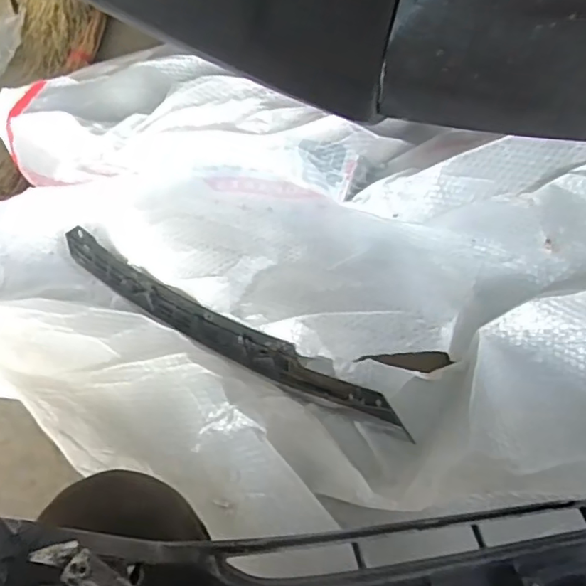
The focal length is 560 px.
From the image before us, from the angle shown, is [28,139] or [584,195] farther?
[28,139]

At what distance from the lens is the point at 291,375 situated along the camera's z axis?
80.2cm

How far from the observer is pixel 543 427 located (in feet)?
2.43

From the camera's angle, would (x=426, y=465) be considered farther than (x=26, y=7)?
No

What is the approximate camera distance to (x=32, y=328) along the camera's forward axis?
2.509 ft

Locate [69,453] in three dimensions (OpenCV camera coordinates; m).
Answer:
(-0.269, 0.193, 0.674)

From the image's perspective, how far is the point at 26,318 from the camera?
30.23 inches

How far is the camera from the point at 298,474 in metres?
0.72

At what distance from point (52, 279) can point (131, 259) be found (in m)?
0.14

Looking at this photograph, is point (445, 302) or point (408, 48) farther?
point (445, 302)

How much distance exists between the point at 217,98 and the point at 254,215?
199 millimetres

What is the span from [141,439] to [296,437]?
203 mm

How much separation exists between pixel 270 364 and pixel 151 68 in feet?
2.02

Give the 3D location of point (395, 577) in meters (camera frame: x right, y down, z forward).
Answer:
(0.063, 0.175, 0.345)

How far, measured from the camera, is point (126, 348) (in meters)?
0.80

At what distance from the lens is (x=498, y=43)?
59.2cm

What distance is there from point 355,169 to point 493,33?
1.142 ft

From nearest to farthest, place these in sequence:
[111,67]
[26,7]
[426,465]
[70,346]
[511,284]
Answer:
[426,465], [70,346], [511,284], [111,67], [26,7]

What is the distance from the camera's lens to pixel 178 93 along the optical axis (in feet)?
3.03

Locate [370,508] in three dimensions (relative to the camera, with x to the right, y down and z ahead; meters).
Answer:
(0.092, 0.256, 0.664)

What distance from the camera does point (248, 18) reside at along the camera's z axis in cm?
56.2

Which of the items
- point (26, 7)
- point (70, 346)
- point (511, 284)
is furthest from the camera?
point (26, 7)

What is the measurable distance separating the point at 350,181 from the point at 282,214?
0.13 metres
